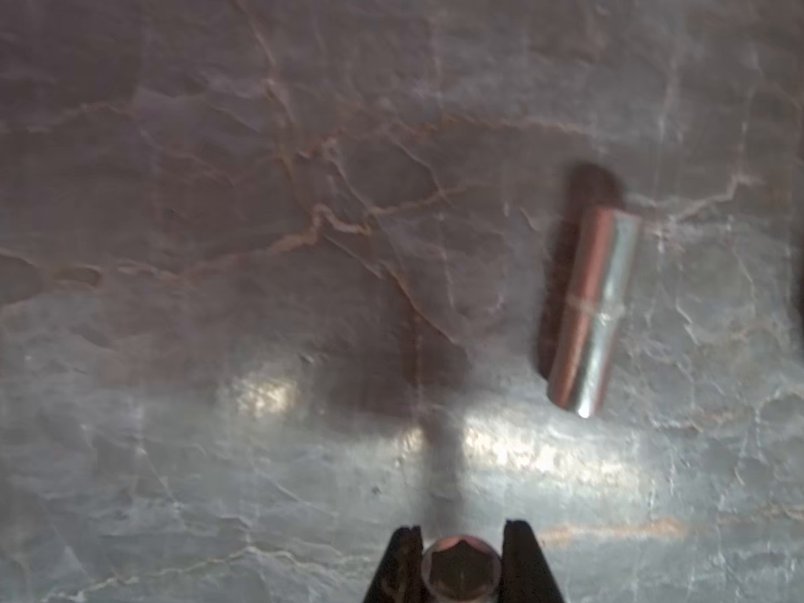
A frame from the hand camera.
**Which way would a fan aimed from the loose socket at (589,307) at the held socket at (458,588) push the air, right or left as seen by the camera?**
left

**If the held socket at (458,588) and the loose socket at (589,307) traded places, would the held socket at (458,588) end up to the left or right of the loose socket at (589,307)?**
right

**If the image is covered over from the top downward, is the held socket at (458,588) hidden before the loose socket at (589,307)?**
no

